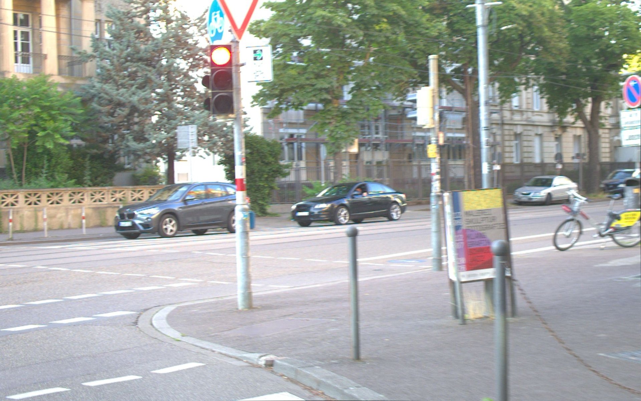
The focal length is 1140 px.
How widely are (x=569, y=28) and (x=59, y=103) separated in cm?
2595

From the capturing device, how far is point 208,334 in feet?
37.8

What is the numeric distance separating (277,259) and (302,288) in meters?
5.67

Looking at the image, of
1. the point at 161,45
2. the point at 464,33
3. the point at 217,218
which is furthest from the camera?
the point at 464,33

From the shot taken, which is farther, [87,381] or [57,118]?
[57,118]

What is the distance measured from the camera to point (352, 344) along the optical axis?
10051 mm

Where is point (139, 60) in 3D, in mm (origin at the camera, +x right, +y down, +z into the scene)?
(-6642, -5001, 42549)

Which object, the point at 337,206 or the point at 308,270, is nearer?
the point at 308,270

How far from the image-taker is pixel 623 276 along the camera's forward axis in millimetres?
14789

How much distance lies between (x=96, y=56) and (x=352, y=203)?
1204cm

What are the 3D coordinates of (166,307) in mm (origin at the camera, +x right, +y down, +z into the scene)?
(-1905, 1386, 14369)

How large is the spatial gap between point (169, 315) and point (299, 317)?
6.29ft

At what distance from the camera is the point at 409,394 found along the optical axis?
7682 mm

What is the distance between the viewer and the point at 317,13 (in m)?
43.4

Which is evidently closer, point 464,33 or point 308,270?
point 308,270

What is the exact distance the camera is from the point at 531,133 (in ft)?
252

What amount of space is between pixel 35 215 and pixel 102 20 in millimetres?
10878

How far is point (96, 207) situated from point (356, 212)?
9081 mm

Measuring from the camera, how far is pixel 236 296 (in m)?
15.7

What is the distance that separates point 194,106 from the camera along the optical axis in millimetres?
43240

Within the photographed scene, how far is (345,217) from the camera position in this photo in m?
37.8

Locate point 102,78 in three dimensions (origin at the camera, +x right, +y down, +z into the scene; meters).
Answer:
(-7.87, -4.28, 41.79)

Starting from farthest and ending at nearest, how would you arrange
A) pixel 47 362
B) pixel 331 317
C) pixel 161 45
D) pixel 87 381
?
1. pixel 161 45
2. pixel 331 317
3. pixel 47 362
4. pixel 87 381
